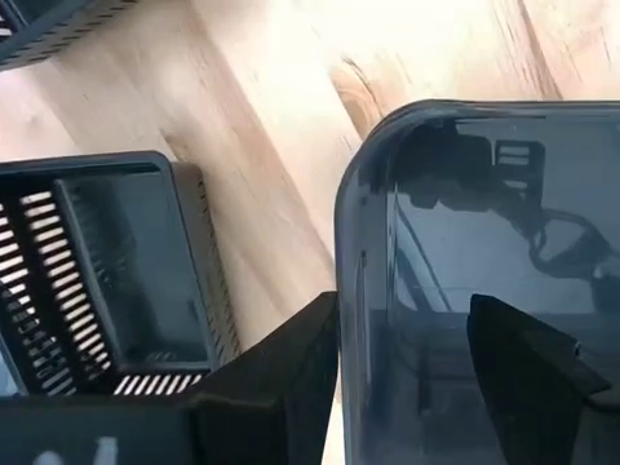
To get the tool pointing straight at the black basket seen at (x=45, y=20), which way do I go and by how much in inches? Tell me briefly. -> Approximately 5.2 in left and 3.0 in up.
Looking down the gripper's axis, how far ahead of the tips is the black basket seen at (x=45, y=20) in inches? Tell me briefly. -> 3.0 in more.
